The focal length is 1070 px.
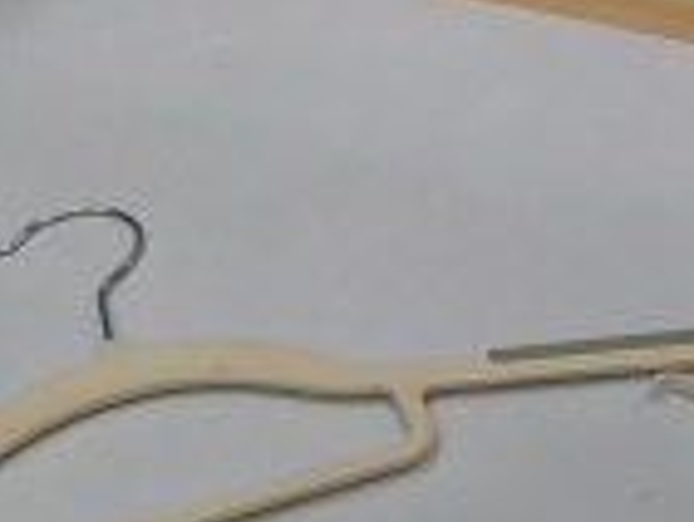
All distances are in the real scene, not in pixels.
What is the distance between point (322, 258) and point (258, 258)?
21 millimetres

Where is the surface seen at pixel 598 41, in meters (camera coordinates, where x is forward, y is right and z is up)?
(0.436, 0.102, 0.089)

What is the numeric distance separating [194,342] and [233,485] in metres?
0.055

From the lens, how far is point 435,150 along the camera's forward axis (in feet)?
1.264

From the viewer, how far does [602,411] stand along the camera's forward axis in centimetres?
28.3

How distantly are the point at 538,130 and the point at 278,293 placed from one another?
0.398 ft

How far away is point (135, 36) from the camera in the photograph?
476 millimetres

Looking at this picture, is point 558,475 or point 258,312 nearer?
point 558,475

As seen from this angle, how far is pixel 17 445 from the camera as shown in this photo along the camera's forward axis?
0.945 feet

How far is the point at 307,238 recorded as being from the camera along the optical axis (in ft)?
1.152

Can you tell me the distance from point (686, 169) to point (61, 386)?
0.215m

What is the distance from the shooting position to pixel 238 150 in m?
0.397

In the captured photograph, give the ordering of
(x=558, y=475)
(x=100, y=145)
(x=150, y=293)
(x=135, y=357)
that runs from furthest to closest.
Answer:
1. (x=100, y=145)
2. (x=150, y=293)
3. (x=135, y=357)
4. (x=558, y=475)

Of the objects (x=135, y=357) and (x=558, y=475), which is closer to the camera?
(x=558, y=475)

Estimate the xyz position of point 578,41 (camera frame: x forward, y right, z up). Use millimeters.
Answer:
(437, 94, 89)

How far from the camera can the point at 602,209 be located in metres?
0.349

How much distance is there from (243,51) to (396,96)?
0.255 ft

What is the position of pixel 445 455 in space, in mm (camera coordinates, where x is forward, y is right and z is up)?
(276, 25, -50)

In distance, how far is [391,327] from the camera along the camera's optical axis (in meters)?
0.315

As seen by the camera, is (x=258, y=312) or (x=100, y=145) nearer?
(x=258, y=312)

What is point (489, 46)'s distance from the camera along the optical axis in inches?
17.38

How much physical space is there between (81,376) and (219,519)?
6.9 cm

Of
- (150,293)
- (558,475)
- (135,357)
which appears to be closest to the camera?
(558,475)
